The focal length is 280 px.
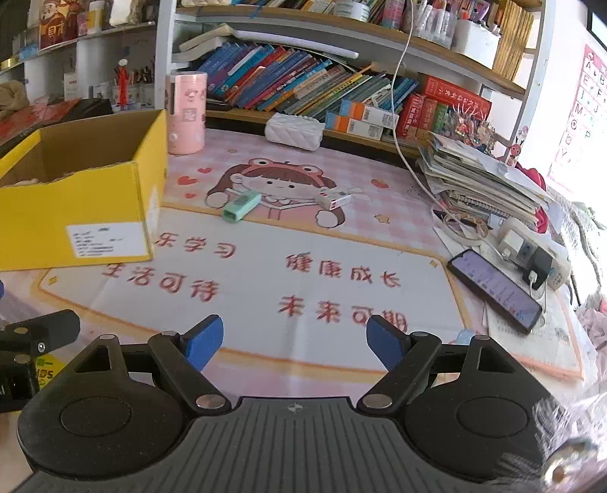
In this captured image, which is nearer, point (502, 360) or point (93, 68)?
point (502, 360)

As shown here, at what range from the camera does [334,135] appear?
25.13 inches

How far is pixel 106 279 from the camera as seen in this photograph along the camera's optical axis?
0.823 ft

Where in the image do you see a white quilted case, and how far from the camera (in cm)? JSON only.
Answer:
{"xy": [294, 128], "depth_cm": 56.1}

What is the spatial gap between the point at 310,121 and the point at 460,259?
1.418 feet

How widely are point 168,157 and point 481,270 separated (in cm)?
57.1

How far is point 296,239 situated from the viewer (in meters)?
0.352

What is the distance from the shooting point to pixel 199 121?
1.576 ft

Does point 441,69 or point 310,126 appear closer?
point 310,126

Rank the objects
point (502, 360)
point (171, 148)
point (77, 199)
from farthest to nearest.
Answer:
point (171, 148)
point (77, 199)
point (502, 360)

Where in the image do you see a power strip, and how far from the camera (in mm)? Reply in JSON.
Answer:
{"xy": [531, 247], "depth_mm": 368}

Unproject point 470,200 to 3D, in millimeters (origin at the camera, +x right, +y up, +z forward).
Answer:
(345, 100, 470)

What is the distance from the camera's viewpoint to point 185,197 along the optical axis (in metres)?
0.388

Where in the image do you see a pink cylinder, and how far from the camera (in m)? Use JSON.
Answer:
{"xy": [185, 114], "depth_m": 0.450}

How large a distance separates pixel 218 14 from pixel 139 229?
25.09 inches

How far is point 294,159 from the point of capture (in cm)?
55.1

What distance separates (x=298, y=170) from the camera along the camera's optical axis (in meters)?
0.512

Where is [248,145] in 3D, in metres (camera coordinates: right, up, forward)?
(-0.099, 0.233, 0.581)

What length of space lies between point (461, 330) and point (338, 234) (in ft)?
0.656

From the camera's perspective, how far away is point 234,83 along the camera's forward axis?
2.103ft

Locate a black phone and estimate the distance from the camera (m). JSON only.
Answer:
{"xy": [493, 289], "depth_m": 0.312}
